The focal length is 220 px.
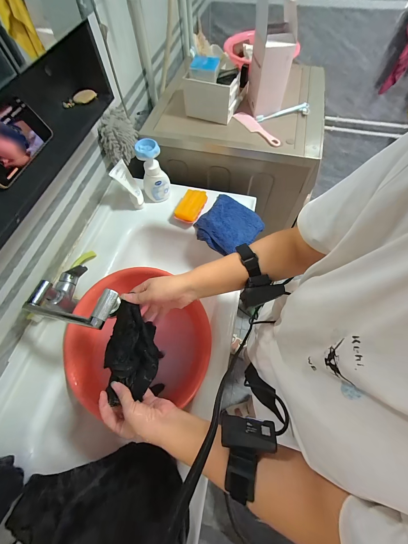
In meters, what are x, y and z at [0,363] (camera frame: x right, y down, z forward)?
(-0.466, 0.210, 0.506)

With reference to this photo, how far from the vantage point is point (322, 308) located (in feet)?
0.899

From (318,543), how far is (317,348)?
0.194 meters

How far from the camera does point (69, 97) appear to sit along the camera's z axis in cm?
51.2

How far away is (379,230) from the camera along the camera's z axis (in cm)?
21.6

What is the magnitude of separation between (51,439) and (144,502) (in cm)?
25.7

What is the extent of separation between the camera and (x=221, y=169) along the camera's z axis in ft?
2.655

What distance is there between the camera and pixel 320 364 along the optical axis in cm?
27.5

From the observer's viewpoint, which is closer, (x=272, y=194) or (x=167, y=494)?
(x=167, y=494)

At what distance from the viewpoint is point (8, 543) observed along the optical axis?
406mm

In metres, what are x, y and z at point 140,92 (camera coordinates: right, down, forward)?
(-0.240, -0.676, 0.833)

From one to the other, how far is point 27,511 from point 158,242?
2.227 feet

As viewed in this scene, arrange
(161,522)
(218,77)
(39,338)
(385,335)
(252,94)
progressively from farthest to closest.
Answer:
(252,94) → (218,77) → (39,338) → (161,522) → (385,335)

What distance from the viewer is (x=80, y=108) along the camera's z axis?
20.51 inches

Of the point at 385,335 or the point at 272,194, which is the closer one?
the point at 385,335

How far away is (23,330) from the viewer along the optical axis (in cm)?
54.5

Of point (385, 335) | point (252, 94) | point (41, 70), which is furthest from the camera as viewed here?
point (252, 94)

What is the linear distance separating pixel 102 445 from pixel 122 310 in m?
0.385

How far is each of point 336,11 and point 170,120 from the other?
50.92 inches

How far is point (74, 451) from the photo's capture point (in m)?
0.505

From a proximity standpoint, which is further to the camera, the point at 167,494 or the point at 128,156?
the point at 128,156

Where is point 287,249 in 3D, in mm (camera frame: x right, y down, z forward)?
(141, -39, 374)

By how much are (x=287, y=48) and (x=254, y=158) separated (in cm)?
27.3
